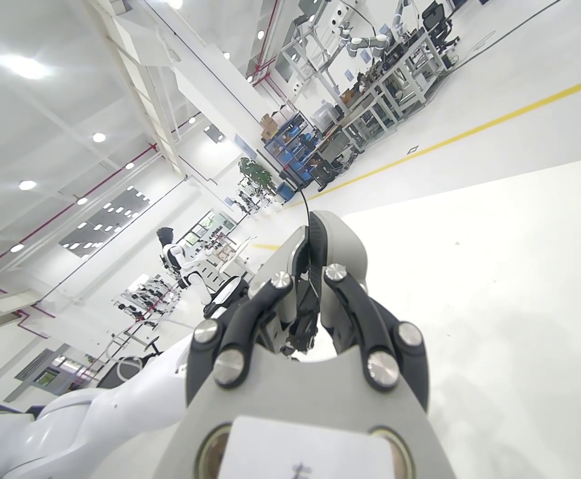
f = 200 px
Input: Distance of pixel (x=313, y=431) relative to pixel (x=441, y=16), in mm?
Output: roughly 6566 mm
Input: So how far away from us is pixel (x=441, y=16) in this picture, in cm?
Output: roughly 415.6 cm
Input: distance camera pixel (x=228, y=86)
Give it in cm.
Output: roughly 457.0 cm
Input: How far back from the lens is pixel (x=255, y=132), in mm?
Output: roughly 4771 mm
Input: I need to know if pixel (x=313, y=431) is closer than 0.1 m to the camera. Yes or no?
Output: yes
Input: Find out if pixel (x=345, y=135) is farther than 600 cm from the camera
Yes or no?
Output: no
